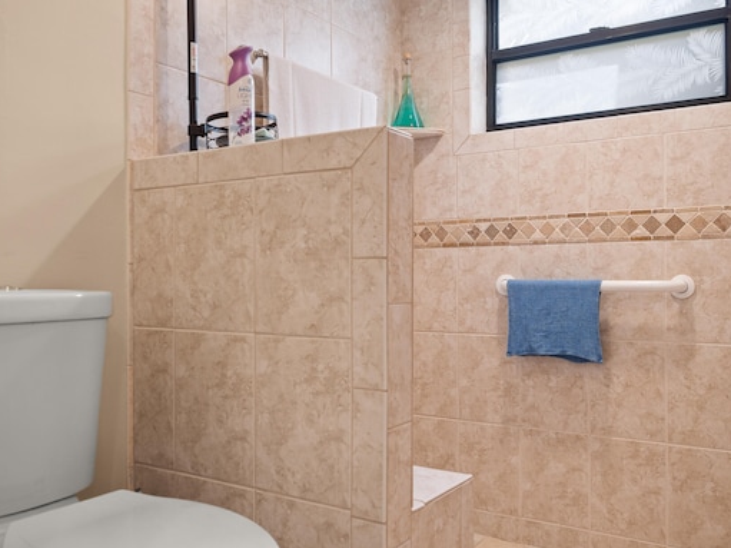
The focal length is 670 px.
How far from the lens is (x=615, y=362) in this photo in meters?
2.15

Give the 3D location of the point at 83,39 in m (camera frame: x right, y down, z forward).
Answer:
(-0.65, -0.54, 1.56)

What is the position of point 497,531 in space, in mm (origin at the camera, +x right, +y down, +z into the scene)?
(464, 907, 2355)

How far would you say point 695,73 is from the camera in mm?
2195

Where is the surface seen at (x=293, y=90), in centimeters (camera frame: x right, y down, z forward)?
(-20, -52, 189)

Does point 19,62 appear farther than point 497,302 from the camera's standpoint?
No

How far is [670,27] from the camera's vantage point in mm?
2225

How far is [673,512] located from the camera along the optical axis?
81.0 inches

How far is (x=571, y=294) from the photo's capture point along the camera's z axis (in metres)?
2.11

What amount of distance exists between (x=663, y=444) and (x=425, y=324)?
0.90m

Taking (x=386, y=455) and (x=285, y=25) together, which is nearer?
(x=386, y=455)

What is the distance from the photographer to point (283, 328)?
1397 mm

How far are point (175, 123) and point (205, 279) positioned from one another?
0.48 meters

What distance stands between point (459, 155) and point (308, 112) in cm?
74

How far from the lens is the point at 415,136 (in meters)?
2.52

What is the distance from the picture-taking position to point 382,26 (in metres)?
2.56

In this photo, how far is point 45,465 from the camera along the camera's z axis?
4.19 ft

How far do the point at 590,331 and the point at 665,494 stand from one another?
0.56 m

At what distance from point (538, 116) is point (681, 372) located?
104cm

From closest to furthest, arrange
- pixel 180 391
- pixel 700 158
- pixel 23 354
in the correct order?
pixel 23 354 < pixel 180 391 < pixel 700 158

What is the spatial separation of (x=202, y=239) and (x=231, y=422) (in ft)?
1.36

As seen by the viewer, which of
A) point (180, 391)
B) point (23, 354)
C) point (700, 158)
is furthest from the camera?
point (700, 158)
